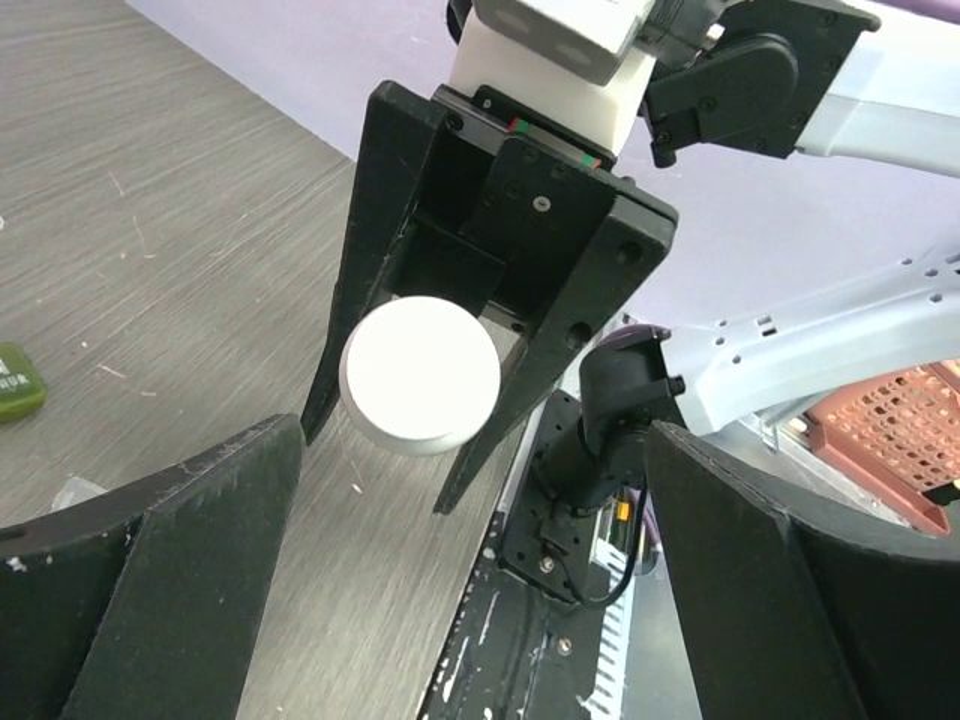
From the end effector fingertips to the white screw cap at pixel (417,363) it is 3.2 cm.
